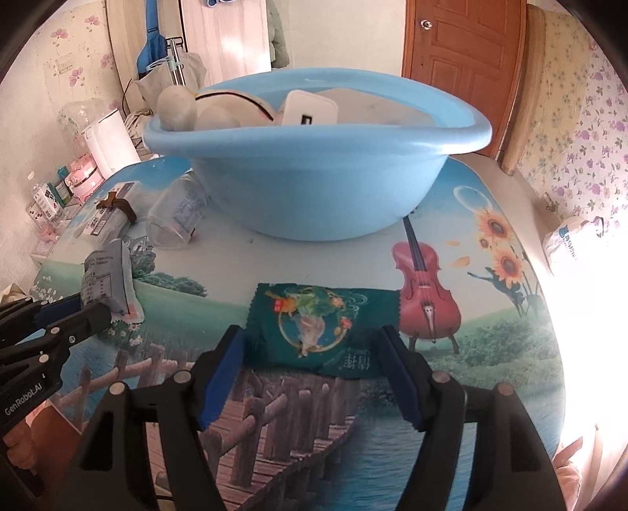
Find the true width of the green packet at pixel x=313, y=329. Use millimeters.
To grasp the green packet at pixel x=313, y=329, the gripper must open about 69 millimeters.
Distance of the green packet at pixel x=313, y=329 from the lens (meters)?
The range from the camera to the green packet at pixel x=313, y=329 is 0.129 meters.
